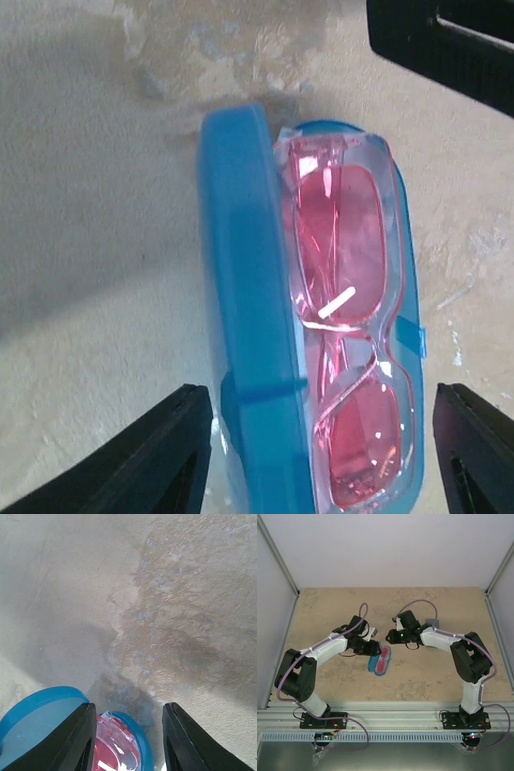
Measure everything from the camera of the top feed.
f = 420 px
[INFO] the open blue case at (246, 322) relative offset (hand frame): 1.7 cm to the left / 1.8 cm up / 0.7 cm forward
